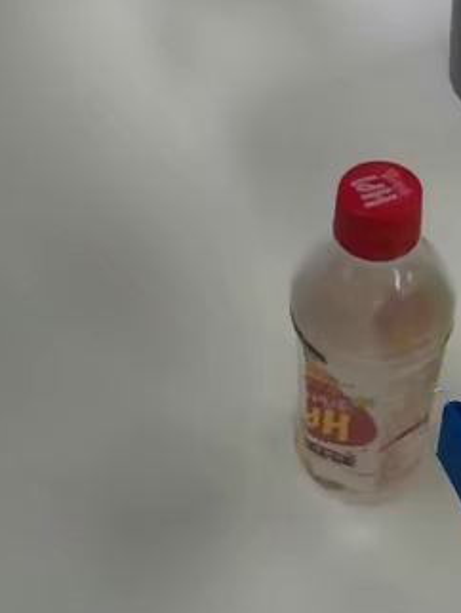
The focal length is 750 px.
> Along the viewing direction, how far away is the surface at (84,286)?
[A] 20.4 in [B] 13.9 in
A
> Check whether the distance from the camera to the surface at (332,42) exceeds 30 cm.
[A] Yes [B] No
A
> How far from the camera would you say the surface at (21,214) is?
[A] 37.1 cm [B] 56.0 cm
B
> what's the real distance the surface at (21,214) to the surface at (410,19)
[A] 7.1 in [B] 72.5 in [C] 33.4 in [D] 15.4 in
D
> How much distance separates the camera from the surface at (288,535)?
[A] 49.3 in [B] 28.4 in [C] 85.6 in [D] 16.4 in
D
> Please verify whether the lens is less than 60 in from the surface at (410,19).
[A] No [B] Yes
B
